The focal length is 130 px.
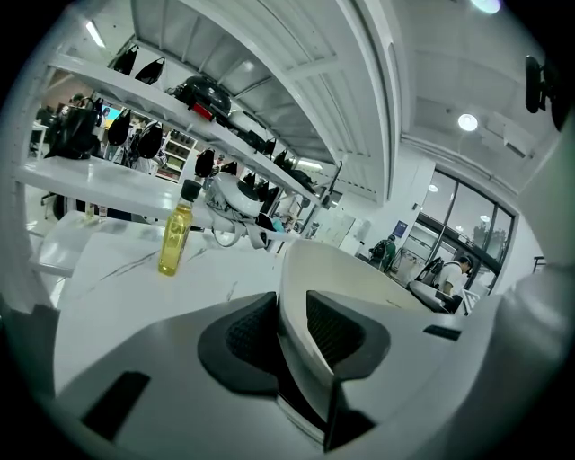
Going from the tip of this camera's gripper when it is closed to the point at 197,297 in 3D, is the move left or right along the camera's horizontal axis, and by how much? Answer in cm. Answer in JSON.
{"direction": "left", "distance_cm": 19.9}

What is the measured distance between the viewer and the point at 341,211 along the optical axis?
3958 millimetres

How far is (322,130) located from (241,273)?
1.024 metres

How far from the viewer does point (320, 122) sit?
6.548 feet

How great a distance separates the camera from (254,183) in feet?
4.786

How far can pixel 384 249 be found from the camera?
2931mm

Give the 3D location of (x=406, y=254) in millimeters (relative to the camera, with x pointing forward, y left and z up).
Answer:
(3102, -3311, -746)

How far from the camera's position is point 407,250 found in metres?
3.154

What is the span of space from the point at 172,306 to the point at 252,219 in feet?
2.475

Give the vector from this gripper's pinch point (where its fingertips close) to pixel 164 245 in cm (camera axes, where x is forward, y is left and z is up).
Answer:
(9.8, 24.7, 2.0)

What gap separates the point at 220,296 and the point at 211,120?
23.63 inches

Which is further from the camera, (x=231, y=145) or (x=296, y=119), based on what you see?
(x=296, y=119)

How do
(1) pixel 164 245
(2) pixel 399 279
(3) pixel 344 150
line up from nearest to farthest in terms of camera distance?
(1) pixel 164 245 < (3) pixel 344 150 < (2) pixel 399 279

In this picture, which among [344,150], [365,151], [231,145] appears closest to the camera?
[231,145]

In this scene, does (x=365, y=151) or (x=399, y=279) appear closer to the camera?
(x=365, y=151)

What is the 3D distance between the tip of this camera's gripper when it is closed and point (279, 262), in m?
0.515

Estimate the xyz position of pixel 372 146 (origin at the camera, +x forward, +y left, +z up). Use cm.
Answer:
(167.2, -124.7, 122.2)

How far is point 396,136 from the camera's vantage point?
149.2 cm

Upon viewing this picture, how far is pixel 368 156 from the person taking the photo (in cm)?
226.4

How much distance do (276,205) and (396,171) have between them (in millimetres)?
4258

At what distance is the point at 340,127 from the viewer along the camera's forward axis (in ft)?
6.377

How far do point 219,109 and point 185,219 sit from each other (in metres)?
0.581

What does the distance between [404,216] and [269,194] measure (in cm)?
396.8

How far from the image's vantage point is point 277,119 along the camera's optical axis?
0.933m

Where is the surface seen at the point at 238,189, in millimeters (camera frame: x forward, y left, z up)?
(795, 312, 243)

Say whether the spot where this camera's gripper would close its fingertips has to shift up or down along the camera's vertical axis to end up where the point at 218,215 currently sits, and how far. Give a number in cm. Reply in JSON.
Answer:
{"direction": "up", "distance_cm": 13.3}

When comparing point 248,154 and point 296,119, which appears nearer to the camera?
point 248,154
